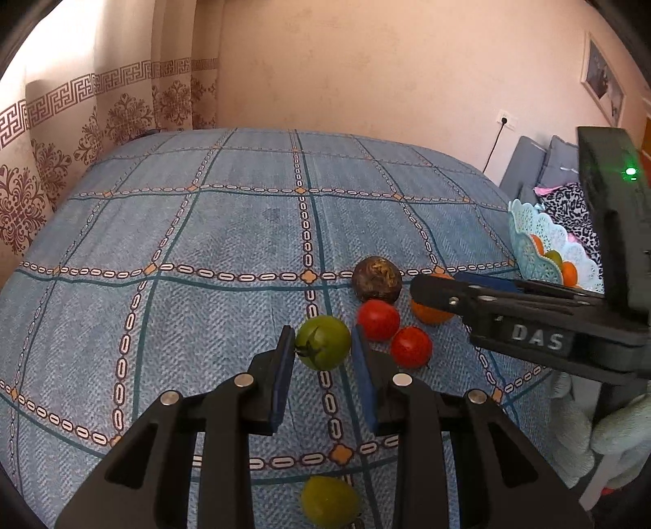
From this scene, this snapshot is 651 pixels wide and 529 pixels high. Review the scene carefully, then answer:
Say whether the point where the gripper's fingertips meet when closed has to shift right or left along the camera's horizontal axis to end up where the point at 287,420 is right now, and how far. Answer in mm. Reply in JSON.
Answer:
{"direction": "left", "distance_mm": 19}

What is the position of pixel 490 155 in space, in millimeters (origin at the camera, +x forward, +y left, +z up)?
(1134, -997, 677)

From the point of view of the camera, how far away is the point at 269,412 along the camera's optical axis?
0.064 meters

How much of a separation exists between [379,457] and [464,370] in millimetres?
89

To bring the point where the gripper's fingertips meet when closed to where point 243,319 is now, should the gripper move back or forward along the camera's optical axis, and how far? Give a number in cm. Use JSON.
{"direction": "forward", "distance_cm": 2.6}

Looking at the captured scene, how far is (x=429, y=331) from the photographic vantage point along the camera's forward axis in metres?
0.172

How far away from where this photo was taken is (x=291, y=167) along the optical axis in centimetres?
31.4

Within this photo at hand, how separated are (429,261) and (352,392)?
0.150 meters

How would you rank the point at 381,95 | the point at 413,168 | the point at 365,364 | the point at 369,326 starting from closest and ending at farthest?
the point at 365,364 → the point at 369,326 → the point at 413,168 → the point at 381,95

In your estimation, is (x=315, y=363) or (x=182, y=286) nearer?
(x=315, y=363)

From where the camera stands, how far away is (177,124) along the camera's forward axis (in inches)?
22.36

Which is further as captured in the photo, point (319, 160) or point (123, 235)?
point (319, 160)

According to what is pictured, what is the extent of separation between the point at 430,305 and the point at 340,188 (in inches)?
7.92

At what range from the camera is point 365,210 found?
0.273 meters

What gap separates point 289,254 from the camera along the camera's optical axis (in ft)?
0.669

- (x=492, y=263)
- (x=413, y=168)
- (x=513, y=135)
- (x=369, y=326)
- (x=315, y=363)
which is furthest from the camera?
(x=513, y=135)

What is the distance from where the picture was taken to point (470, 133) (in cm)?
104.4

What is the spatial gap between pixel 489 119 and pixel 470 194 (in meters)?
1.162

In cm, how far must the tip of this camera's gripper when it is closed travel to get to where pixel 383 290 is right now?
6.3

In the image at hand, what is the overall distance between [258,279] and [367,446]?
135mm

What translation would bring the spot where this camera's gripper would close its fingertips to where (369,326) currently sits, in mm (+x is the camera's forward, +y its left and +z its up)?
(19, -29, -1)

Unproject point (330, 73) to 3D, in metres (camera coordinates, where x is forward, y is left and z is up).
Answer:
(0.832, -0.033, 0.839)

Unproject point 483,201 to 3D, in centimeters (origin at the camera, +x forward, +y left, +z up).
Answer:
(34.7, -27.0, 11.3)

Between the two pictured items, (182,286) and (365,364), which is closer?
(365,364)

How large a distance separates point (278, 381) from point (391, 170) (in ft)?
1.192

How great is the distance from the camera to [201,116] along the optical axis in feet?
2.738

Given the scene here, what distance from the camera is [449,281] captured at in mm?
129
